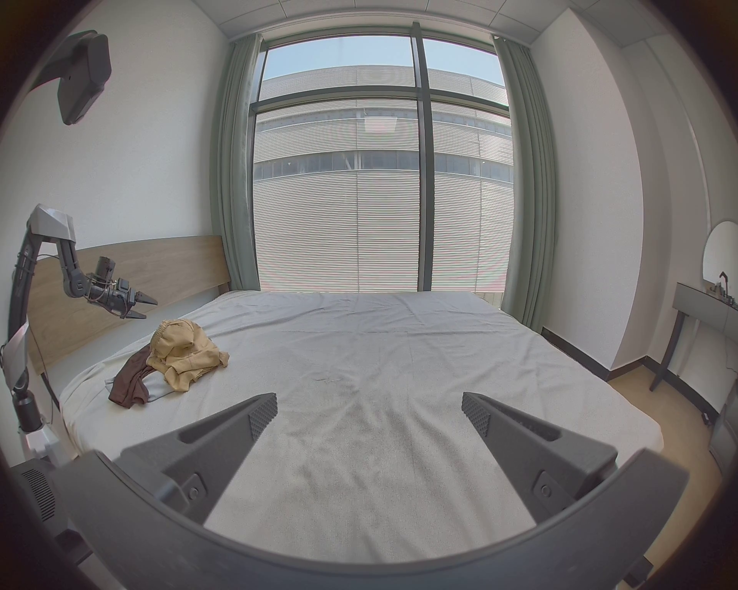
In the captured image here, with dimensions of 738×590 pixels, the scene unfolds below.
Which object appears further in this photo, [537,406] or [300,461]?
[537,406]

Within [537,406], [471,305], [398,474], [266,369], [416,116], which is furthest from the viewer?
[416,116]

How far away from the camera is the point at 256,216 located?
148.0cm

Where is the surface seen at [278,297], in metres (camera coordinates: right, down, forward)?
(-0.634, 0.018, 1.328)

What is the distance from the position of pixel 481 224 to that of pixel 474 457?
1.560m

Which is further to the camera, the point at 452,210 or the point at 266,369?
the point at 452,210

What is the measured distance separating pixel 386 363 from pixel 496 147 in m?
1.846

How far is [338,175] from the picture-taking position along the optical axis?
1409 mm

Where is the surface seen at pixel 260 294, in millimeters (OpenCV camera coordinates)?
(-833, -7, 1424)

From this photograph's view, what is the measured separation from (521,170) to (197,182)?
97.72 inches

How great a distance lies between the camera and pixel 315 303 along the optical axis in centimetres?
121.8

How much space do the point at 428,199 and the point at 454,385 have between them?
127.6 cm

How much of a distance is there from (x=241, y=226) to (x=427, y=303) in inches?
57.83

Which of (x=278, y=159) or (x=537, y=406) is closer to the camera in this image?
(x=537, y=406)

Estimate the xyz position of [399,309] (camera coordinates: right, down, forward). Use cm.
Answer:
(17.3, 7.6, 110.0)

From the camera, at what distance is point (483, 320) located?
2.989ft

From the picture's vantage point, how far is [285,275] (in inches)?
62.45

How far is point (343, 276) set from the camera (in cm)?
159.1

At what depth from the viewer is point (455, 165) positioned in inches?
50.88

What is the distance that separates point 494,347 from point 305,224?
1.498 m

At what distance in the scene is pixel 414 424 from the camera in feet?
1.235

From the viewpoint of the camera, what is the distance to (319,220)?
4.893ft

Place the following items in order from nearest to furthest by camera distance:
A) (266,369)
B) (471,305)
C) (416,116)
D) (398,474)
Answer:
(398,474) → (266,369) → (471,305) → (416,116)
